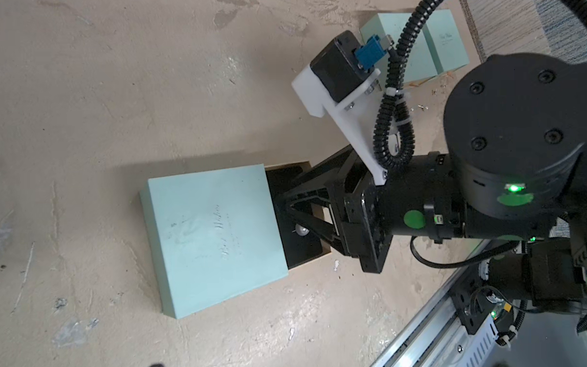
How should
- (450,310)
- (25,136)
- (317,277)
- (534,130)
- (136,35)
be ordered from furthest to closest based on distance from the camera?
1. (450,310)
2. (317,277)
3. (136,35)
4. (25,136)
5. (534,130)

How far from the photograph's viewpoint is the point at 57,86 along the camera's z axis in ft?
0.811

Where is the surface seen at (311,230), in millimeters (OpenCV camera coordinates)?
(17, 39, 284)

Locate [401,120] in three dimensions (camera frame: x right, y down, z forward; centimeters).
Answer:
(7.5, -4.0, 21.7)

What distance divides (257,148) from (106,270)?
0.486 ft

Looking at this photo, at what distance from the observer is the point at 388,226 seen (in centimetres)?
23.5

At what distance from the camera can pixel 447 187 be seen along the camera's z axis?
0.690 feet

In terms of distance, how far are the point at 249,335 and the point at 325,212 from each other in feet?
0.384

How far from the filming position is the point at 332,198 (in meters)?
0.251

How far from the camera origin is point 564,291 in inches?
14.06

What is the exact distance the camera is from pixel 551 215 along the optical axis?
167mm

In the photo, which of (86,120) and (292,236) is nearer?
(86,120)

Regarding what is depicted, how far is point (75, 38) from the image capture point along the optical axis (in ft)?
0.846

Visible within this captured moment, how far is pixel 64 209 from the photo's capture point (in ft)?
0.769

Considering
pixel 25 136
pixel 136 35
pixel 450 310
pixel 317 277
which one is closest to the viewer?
pixel 25 136

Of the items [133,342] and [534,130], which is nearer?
[534,130]

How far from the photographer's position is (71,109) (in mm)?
248

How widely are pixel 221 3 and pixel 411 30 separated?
0.202m

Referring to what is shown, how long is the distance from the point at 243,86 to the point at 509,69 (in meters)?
0.233

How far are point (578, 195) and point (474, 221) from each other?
0.208ft

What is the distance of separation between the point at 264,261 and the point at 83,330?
12.2 cm

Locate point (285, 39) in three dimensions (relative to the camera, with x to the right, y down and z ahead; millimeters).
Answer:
(-7, -143, 355)

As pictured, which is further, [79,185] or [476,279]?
[476,279]
